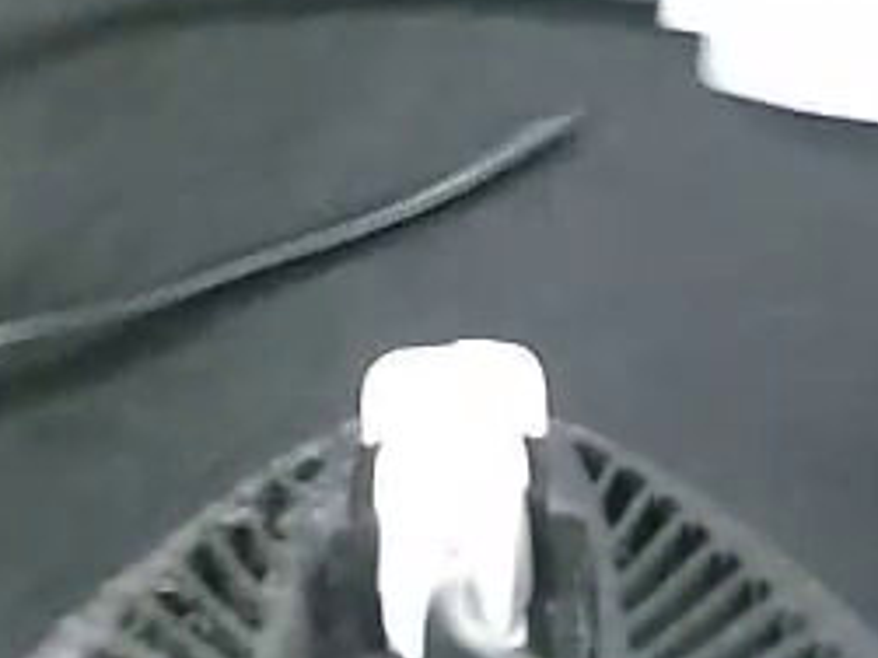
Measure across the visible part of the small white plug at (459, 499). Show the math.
True size ≈ 1.2 cm
Endpoints: (376, 509), (526, 492)
Size in the image = sqrt((526 - 376)^2 + (509 - 492)^2) = 151 px
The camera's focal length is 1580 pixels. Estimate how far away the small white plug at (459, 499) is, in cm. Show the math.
Distance = focal length * true size / size in the image = 1580 * 1.2 / 151 = 12.6 cm
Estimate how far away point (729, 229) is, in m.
0.240
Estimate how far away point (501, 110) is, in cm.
24.4
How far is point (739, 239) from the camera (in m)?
0.240
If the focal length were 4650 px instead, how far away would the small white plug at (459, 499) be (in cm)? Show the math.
Distance = focal length * true size / size in the image = 4650 * 1.2 / 151 = 37.0 cm
